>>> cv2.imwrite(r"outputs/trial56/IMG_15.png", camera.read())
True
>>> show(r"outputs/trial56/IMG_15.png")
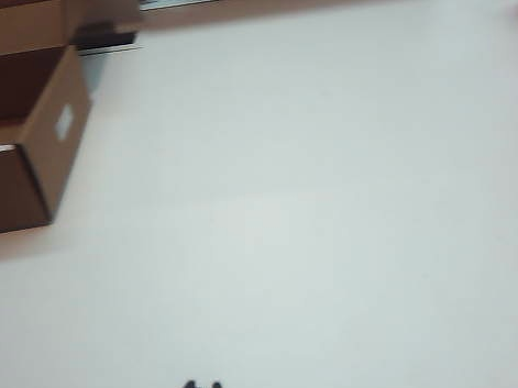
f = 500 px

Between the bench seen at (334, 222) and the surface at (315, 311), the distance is 7 centimeters.
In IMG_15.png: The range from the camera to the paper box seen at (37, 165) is 33 centimeters.
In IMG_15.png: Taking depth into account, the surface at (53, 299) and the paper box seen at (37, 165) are 9 centimeters apart.
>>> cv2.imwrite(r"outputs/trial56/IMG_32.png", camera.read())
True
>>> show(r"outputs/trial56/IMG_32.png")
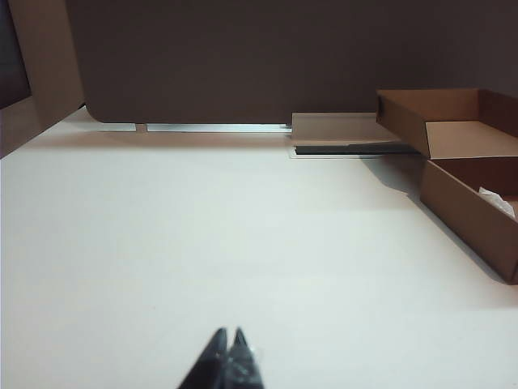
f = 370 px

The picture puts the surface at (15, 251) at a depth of 40 centimeters.
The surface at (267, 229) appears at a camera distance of 45 centimeters.
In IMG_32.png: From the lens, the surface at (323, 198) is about 53 centimeters away.
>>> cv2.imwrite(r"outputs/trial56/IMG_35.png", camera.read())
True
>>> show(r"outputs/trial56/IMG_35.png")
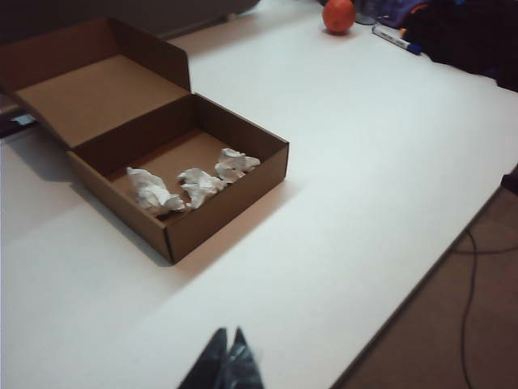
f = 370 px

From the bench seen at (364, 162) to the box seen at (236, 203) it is 22 centimeters.
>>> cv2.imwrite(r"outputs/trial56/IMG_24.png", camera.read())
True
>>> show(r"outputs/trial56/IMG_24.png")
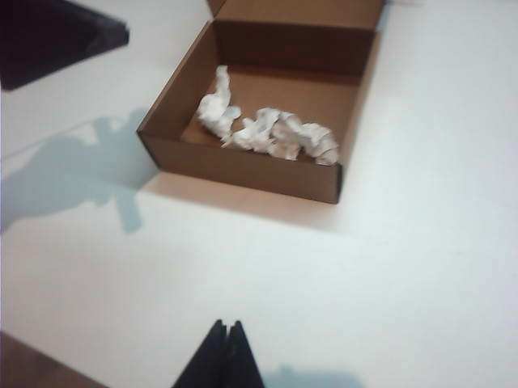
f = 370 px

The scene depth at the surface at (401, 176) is 36 centimeters.
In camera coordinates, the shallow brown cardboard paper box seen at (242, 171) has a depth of 36 centimeters.
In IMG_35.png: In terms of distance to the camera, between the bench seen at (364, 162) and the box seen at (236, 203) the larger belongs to the bench.
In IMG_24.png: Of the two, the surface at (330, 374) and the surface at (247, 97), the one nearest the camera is the surface at (330, 374).
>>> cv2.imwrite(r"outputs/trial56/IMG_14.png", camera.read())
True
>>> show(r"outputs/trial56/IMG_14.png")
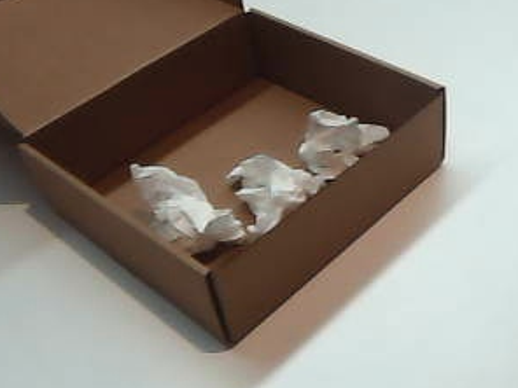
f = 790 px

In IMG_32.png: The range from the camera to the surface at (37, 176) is 58 centimeters.
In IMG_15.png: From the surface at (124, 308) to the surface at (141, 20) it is 53 centimeters.
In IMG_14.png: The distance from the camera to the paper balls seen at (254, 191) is 51 centimeters.
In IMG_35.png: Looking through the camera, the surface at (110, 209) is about 46 centimeters away.
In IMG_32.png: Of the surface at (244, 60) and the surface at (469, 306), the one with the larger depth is the surface at (244, 60).
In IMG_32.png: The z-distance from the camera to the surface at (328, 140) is 76 centimeters.
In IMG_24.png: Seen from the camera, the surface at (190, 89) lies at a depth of 43 centimeters.
